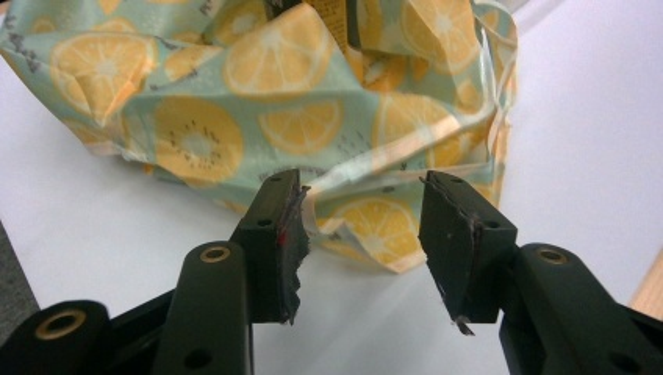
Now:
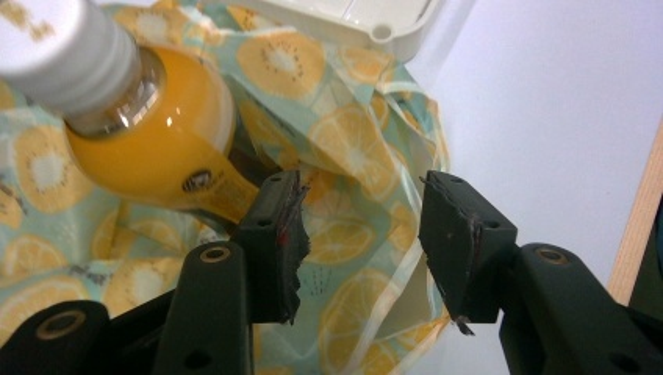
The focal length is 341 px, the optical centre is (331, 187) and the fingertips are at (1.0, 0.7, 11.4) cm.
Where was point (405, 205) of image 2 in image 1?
[476, 86]
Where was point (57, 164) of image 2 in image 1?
out of view
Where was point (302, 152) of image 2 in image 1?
[390, 21]
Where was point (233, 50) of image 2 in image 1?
out of view
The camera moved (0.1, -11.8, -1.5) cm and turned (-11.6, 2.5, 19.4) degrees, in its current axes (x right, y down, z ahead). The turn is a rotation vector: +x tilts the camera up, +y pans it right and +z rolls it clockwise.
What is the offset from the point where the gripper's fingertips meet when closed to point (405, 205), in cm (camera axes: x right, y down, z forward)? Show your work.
Match in image 1: (476, 86)
Lens distortion: small
Without the rotation = (476, 86) rotated by (11.6, -2.5, -19.4) degrees = (415, -37)
Parallax in y = -37 - 205 = -242 px
Pixels from centre = -37 - 187 = -224 px
Depth = (focal length × move down - pixels from centre × move ahead) / parallax = (341 × (-11.8) - (-224) × (-1.5)) / (-242) = (-4023.8 - 336) / (-242) = -4359.8 / (-242) = 18.0 cm
Right of the camera = (x - centre x) × depth / focal length = (405 - 331) × 18.0 / 341 = 3.9 cm
Down from the camera = (y - centre y) × depth / focal length = (205 - 187) × 18.0 / 341 = 1.0 cm
From the fingertips = (right, down, depth) - fingertips = (3.9, 1.0, 18.0) - (1.0, 0.7, 11.4) = (2.9, 0.3, 6.6) cm
Between the fingers? no
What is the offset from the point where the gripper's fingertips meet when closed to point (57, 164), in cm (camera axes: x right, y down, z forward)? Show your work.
Match in image 1: out of view, so can't triangulate
Estimated depth ≈ 18.7 cm
Right of the camera ≈ -15.3 cm
Down from the camera ≈ -1.3 cm
From the fingertips = (right, down, depth) - fingertips = (-15.3, -1.3, 18.7) - (1.0, 0.7, 11.4) = (-16.3, -2.0, 7.3) cm
Between the fingers? no
